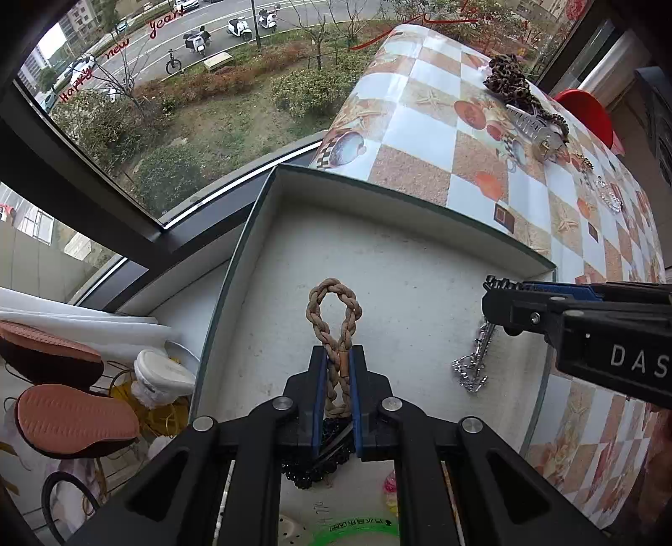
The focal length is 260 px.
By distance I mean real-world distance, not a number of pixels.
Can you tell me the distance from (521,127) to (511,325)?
29.5 centimetres

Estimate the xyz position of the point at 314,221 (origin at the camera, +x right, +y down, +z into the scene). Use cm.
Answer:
(-1.7, -4.5, 17.2)

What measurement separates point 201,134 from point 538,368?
1854mm

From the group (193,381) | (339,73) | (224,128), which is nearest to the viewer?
(193,381)

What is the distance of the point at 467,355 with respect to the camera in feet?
0.527

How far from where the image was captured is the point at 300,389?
0.296ft

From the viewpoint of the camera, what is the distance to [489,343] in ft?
0.538

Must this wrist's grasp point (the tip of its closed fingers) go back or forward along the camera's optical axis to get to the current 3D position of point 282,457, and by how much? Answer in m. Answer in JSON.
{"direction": "back", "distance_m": 0.066}

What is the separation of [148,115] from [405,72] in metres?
2.267

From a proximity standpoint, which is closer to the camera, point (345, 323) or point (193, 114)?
point (345, 323)

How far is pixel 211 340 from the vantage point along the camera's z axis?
12.4 cm

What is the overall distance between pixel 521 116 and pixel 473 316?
0.903 feet

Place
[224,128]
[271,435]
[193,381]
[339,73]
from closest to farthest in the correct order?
[271,435] < [193,381] < [224,128] < [339,73]

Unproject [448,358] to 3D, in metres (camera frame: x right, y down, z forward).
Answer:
(0.074, 0.048, 0.160)

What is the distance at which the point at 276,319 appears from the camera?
158mm

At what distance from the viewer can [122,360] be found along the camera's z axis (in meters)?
0.452

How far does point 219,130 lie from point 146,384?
59.48 inches

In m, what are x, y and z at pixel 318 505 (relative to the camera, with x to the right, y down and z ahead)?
(-0.015, 0.152, 0.132)

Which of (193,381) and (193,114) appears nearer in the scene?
(193,381)

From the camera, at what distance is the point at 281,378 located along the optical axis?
0.495ft

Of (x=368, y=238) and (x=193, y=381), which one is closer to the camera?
(x=368, y=238)

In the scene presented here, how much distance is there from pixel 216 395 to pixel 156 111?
2363mm

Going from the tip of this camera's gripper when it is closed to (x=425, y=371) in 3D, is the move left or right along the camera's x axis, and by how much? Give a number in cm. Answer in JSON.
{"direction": "right", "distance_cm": 5.7}

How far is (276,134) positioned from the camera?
1297 mm

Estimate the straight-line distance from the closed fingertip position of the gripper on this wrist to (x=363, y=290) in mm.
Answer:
50

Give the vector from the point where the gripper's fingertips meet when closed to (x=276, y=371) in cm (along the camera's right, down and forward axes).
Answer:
(-3.8, 1.8, 2.1)

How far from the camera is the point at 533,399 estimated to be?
15.1cm
